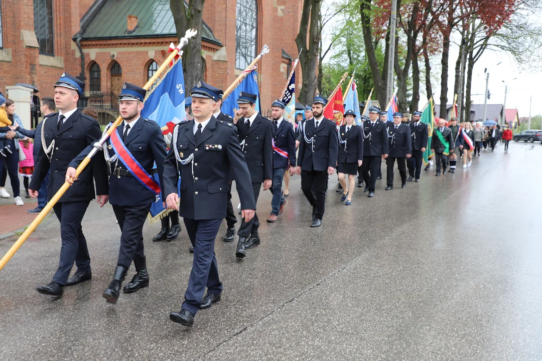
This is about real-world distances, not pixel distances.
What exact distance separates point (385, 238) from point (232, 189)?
17.9 feet

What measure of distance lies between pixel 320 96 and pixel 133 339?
218 inches

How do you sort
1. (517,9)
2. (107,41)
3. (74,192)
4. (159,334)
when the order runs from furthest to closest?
(107,41) > (517,9) > (74,192) > (159,334)

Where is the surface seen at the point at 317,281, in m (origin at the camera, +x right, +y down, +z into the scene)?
(0.49, 1.07, 5.12)

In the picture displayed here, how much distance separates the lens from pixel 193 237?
14.0 ft

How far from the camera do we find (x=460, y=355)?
3.57 m

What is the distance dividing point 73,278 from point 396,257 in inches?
149

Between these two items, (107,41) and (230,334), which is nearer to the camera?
(230,334)

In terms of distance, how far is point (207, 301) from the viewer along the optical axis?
14.3 ft

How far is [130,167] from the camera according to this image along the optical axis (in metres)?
4.42

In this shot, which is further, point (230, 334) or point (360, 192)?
point (360, 192)

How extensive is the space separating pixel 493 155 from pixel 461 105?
33.2 feet

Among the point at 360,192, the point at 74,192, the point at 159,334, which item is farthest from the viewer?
the point at 360,192

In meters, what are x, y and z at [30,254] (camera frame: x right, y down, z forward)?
(-2.93, 0.90, 5.89)

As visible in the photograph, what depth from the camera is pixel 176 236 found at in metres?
6.88

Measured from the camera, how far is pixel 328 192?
1181 cm

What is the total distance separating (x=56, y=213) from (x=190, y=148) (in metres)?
1.76

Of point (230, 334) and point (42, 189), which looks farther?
point (42, 189)

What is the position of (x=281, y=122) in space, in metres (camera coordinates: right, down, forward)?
(0.18, -1.01, 8.39)

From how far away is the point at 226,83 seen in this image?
30688 mm

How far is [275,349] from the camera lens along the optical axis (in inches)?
141

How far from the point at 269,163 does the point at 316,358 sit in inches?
130

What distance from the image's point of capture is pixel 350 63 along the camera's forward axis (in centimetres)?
5038
